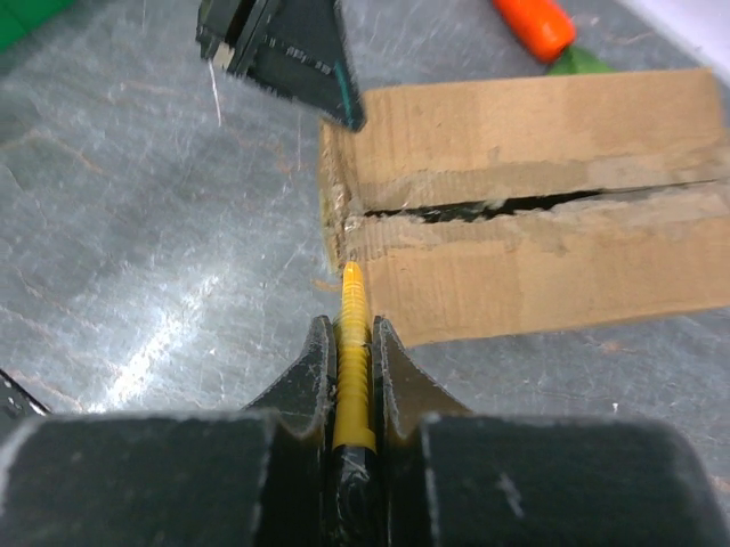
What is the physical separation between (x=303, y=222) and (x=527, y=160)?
0.222m

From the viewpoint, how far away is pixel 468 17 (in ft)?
1.571

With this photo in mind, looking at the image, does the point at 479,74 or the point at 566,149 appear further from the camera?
the point at 479,74

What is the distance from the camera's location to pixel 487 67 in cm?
47.1

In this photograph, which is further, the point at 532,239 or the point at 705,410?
the point at 705,410

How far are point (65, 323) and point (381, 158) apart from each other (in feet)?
1.054

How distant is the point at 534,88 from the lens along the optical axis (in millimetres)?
272

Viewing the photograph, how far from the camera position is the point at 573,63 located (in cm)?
44.2

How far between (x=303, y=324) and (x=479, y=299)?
0.663 feet

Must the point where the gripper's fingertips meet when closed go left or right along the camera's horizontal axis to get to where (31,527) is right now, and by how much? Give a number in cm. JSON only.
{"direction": "left", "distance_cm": 2.0}

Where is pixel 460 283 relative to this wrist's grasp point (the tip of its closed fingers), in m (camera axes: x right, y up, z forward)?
(0.057, 0.013, 0.100)

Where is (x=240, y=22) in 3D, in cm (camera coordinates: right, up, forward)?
(-5.6, 11.4, 20.0)

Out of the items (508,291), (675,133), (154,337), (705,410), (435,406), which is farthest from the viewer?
(705,410)

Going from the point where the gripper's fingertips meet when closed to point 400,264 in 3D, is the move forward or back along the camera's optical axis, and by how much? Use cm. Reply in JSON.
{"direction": "forward", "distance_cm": 9.9}

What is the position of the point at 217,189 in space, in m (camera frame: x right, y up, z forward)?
(-0.138, 0.080, 0.422)

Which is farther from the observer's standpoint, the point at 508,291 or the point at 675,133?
the point at 675,133

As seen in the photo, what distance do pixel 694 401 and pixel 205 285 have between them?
0.482 m

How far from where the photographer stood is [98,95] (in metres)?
0.427

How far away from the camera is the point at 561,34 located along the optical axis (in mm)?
443

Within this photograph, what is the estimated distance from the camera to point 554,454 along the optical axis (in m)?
0.032

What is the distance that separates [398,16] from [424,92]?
26.6 centimetres

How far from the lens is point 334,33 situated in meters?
0.226

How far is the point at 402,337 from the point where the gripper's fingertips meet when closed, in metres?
0.096

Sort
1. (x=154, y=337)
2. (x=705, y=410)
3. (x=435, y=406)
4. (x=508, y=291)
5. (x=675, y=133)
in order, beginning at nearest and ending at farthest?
(x=435, y=406), (x=508, y=291), (x=675, y=133), (x=154, y=337), (x=705, y=410)

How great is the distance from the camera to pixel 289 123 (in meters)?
0.440

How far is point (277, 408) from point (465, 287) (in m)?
0.186

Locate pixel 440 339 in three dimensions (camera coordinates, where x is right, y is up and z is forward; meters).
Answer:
(0.042, -0.035, 0.243)
